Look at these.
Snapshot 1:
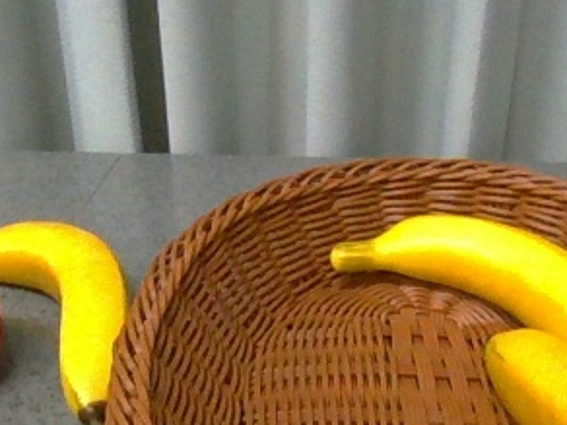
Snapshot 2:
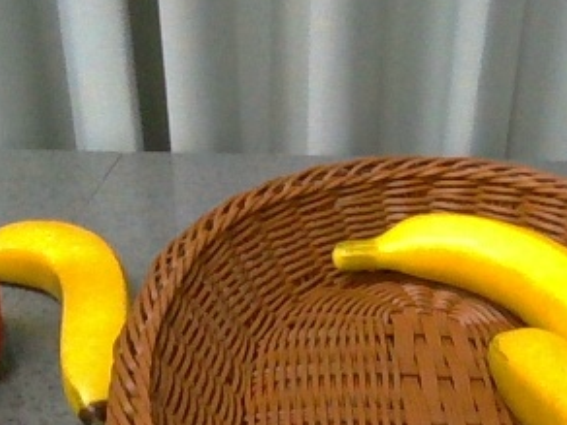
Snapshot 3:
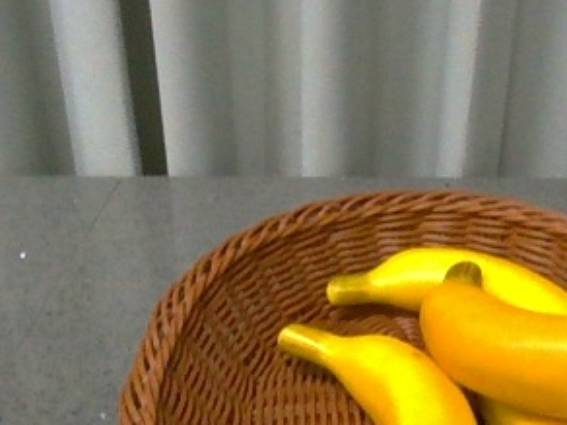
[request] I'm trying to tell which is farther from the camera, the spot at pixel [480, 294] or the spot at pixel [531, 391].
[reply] the spot at pixel [480, 294]
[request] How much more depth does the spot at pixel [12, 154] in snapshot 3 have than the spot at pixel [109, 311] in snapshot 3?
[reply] ~21.5 centimetres
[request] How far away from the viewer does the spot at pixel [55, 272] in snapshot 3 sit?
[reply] ~51.2 centimetres
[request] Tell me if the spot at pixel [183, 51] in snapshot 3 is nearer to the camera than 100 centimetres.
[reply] yes
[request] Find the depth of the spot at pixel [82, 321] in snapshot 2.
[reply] ~35.6 centimetres
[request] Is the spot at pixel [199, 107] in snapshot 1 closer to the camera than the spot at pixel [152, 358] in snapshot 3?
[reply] no
